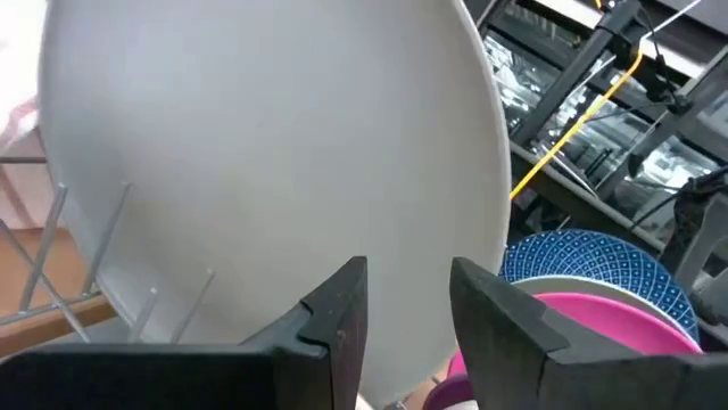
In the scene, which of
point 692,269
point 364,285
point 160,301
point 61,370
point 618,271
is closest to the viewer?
point 61,370

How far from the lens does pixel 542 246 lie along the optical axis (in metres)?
0.41

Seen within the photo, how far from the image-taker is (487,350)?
0.254 feet

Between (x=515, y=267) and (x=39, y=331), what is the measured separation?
0.41 meters

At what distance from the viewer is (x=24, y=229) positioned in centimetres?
27.3

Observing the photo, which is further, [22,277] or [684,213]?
[684,213]

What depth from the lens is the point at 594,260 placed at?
0.39m

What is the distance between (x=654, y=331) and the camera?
254 millimetres

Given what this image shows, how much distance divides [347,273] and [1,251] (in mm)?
289

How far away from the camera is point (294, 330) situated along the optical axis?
0.06m

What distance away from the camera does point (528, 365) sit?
0.06 m

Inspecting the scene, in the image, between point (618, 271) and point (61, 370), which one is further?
point (618, 271)

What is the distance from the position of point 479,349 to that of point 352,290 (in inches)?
1.23

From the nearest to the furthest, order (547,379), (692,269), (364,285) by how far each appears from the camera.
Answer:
(547,379)
(364,285)
(692,269)

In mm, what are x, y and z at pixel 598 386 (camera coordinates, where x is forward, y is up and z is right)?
(44, -22, 28)

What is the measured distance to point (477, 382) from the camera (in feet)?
0.28

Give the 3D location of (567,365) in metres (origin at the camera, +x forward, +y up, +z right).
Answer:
(0.051, -0.022, 0.028)

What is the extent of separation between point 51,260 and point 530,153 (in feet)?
2.92

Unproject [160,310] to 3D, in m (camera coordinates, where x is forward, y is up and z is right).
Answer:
(0.209, -0.058, -0.118)

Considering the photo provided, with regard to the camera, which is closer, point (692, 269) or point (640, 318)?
point (640, 318)

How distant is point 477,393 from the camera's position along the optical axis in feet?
0.28
